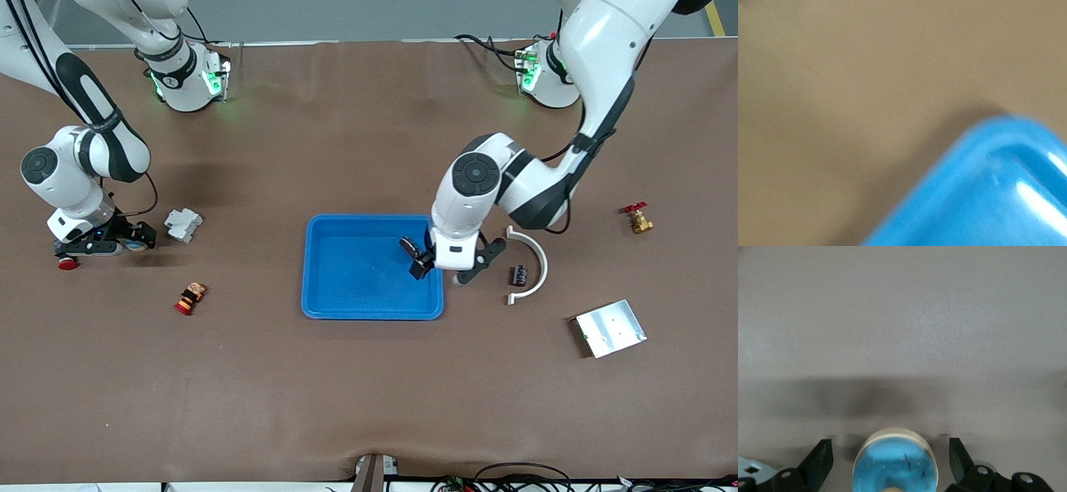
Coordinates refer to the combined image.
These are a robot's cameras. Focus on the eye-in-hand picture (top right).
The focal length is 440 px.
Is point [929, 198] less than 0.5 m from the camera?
Yes
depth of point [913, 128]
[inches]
Point [913, 128] sits about 10.7 in away.
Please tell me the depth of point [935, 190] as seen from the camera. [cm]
It's 23.9 cm away.
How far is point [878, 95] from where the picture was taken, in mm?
Point [878, 95] sits about 272 mm away.
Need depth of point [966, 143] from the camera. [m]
Around 0.239 m.
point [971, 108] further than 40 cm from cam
No
